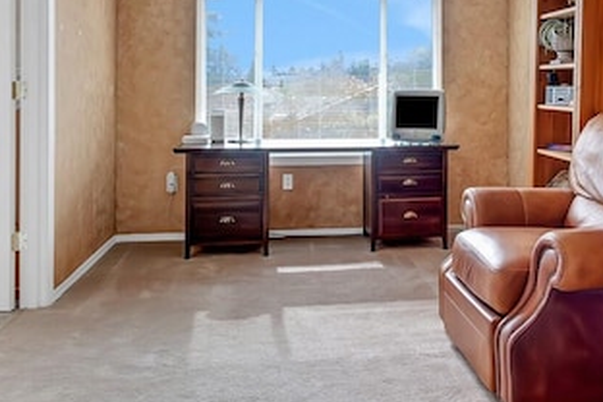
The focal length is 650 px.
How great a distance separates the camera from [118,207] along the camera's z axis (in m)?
5.04

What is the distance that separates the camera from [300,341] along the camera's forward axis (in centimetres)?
307

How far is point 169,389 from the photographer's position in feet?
8.67

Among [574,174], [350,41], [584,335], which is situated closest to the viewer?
[584,335]

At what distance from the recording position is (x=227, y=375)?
8.98 feet

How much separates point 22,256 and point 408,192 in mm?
2393

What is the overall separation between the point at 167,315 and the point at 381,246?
5.86 ft

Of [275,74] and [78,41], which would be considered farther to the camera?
[275,74]

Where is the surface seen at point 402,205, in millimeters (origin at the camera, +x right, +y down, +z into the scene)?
(722, 31, 4561)

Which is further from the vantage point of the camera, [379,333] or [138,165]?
[138,165]

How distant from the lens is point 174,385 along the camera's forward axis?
2.67m

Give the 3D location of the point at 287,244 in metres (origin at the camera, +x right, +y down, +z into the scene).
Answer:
(-0.09, 0.31, 4.88)

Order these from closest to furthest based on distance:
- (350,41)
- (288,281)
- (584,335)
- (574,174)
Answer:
(584,335)
(574,174)
(288,281)
(350,41)

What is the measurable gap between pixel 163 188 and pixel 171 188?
6 cm

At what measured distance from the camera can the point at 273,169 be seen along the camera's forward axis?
5.02m

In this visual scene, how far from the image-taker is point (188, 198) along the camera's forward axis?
449cm

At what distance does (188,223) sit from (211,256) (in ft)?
0.92

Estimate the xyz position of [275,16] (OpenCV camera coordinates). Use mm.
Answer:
(-198, -1424, 4936)

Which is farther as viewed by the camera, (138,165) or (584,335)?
(138,165)

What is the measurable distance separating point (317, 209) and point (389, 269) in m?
1.11

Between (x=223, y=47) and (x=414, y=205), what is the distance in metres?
1.88

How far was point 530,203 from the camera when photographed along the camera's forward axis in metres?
2.97

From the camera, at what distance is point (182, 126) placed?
16.4 ft
